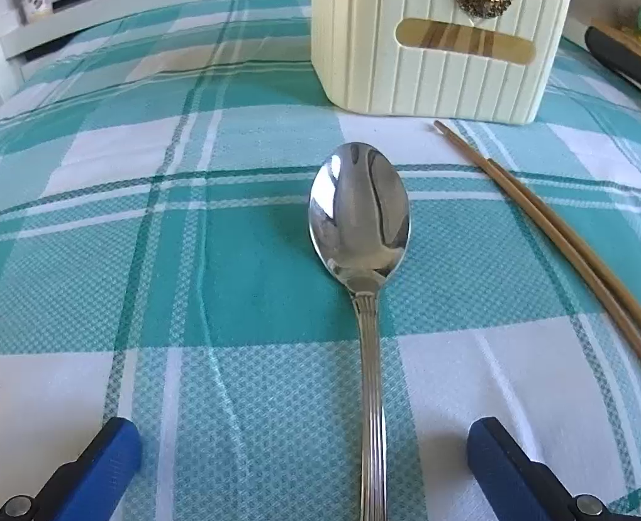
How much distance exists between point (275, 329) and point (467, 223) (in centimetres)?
10.1

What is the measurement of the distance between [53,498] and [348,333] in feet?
0.33

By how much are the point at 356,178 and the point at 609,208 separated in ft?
0.56

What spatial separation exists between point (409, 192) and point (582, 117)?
0.25 m

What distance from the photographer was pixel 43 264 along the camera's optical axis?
0.15 m

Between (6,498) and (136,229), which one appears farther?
(136,229)

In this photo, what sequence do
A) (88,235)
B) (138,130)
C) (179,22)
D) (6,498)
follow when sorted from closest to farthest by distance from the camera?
(6,498), (88,235), (138,130), (179,22)

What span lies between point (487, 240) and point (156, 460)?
156 mm

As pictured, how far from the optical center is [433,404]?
112 millimetres

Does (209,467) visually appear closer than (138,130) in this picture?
Yes

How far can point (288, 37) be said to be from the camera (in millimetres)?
356

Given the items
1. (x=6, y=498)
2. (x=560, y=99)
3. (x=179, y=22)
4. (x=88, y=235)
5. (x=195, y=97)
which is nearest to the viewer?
(x=6, y=498)

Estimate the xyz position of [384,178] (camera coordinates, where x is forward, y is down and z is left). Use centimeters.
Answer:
(15.4, -3.3, -2.6)

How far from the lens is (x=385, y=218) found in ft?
0.48

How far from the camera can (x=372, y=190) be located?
151mm

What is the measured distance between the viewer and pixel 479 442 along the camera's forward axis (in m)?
0.09

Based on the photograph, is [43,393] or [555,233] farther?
[555,233]

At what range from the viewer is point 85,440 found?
0.10 metres

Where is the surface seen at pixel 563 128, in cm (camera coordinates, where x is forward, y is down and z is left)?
(25.9, -11.4, -19.6)

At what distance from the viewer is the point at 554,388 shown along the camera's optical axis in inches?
4.52

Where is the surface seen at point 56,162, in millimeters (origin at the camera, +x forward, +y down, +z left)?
(205, -70, 168)

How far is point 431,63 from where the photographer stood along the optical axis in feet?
0.68

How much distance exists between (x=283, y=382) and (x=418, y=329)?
0.05 m
